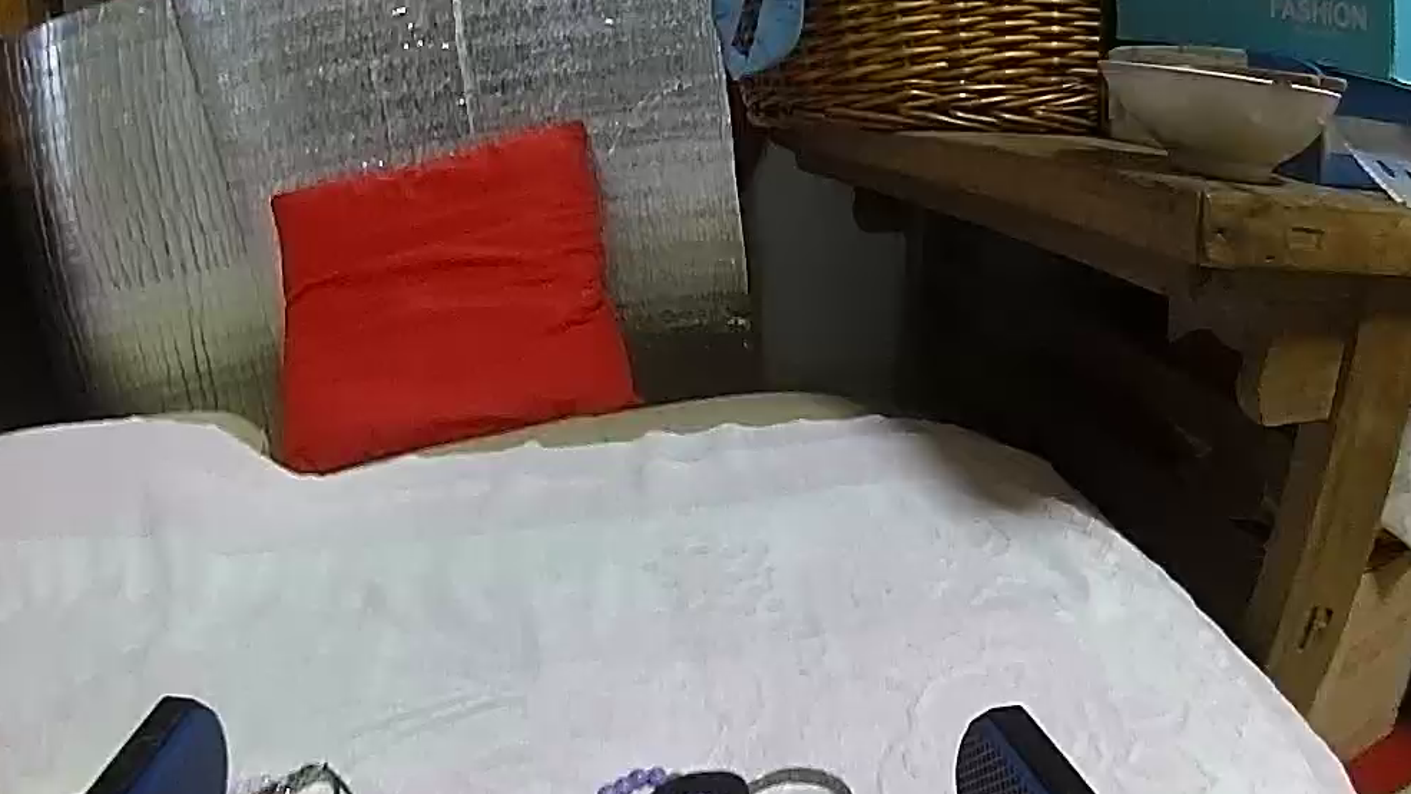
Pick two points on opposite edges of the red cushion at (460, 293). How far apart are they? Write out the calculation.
Real size ≈ 39.0 cm
Edge pixels: (285, 330), (603, 264)
Size in pixels = √((603 − 285)² + (330 − 264)²) = 325 px
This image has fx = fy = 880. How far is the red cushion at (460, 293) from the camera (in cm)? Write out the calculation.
Distance from the camera = focal length × real size ÷ size in pixels = 880 × 39.0 ÷ 325 = 105.6 cm
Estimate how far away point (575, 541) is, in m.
0.637
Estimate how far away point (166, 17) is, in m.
0.973
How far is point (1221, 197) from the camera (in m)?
0.338
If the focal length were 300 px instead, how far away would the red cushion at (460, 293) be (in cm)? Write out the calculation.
Distance from the camera = focal length × real size ÷ size in pixels = 300 × 39.0 ÷ 325 = 36.0 cm
